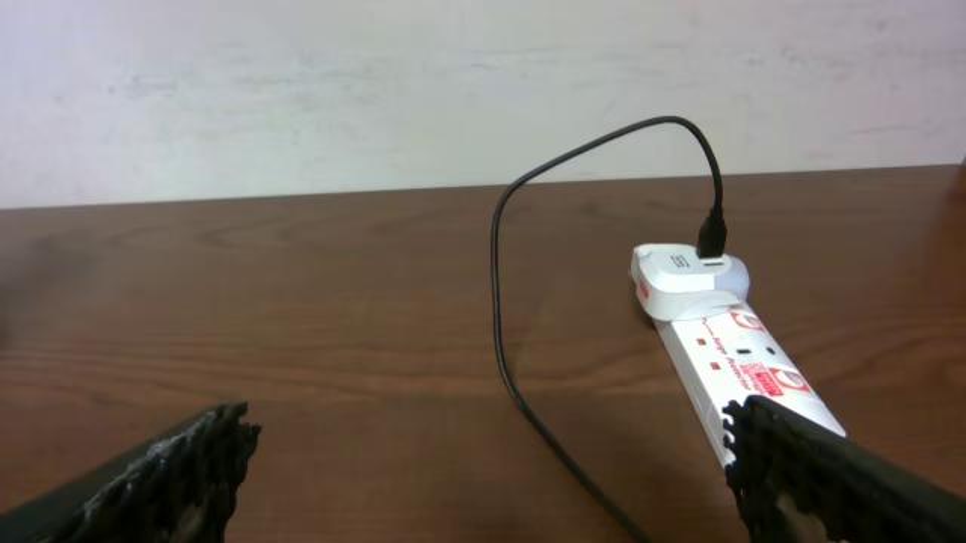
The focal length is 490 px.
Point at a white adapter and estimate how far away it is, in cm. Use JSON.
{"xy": [689, 285], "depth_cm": 32.7}
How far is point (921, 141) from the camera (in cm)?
59.3
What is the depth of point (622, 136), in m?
0.590
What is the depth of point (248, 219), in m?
0.584
